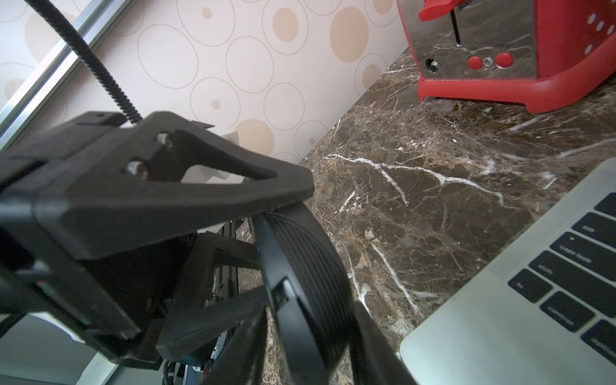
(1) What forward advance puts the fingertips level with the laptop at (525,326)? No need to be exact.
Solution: Something like 3cm.
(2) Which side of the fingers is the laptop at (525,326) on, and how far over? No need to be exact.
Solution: Maybe 14cm to the right.
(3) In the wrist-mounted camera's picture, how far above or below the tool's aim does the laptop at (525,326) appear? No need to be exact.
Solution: I'd say 5cm down.
